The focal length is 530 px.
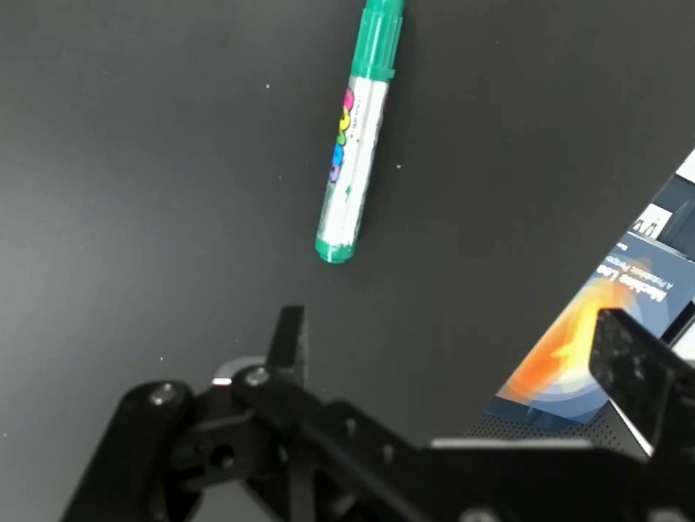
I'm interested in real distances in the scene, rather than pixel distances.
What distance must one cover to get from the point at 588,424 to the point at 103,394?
0.665m

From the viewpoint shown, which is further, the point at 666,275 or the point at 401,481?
the point at 666,275

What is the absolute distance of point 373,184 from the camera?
25.6cm

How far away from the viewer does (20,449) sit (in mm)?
323

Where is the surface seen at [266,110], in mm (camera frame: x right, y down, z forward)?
(-36, -66, 235)

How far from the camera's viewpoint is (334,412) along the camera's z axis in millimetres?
96

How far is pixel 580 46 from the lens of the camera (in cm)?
23.1

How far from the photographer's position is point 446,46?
8.97 inches

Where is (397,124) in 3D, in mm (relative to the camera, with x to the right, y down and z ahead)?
(23, -62, 243)

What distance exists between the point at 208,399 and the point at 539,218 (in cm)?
20.7

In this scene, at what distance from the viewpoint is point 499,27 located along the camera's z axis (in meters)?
0.225

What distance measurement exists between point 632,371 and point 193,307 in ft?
0.699

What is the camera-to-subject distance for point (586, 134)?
25.1cm

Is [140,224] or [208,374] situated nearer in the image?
[140,224]

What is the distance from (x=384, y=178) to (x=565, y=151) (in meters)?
0.088

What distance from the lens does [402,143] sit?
247 millimetres

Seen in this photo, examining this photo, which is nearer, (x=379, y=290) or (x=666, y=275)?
(x=379, y=290)

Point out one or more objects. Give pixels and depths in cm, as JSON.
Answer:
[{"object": "book", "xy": [582, 326], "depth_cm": 59.8}]
